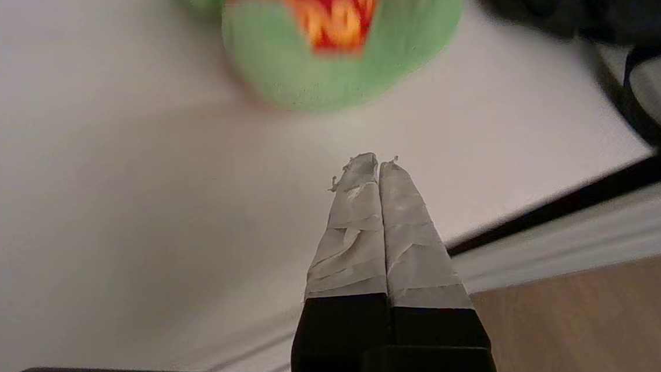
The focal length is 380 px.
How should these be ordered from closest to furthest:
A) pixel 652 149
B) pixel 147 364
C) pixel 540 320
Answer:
pixel 147 364 < pixel 652 149 < pixel 540 320

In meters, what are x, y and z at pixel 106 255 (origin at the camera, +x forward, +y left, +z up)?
(0.156, 0.091, -0.028)

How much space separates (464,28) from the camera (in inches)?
11.99

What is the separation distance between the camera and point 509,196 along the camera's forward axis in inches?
9.72

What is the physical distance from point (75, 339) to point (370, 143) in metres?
0.167

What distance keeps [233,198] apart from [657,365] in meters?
1.194

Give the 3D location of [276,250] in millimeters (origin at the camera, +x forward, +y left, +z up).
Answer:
(179, 25, -30)

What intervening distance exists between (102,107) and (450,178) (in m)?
0.194

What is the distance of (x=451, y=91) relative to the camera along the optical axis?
10.71 inches

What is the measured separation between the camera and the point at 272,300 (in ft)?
0.554

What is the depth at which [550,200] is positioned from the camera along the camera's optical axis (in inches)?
10.20

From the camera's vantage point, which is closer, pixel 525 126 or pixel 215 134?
pixel 215 134

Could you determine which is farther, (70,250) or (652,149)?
(652,149)

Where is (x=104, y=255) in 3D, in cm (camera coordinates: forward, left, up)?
(15.5, 9.2, -2.8)

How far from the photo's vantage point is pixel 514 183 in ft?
0.832

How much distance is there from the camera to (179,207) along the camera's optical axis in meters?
0.174

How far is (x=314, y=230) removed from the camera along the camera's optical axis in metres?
0.190

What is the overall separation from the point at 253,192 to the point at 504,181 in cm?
16.7

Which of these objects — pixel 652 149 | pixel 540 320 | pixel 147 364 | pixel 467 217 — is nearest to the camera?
pixel 147 364

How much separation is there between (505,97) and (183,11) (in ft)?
0.766

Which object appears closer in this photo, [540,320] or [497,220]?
[497,220]

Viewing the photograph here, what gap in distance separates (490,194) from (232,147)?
0.532 ft

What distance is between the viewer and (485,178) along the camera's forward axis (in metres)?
0.247
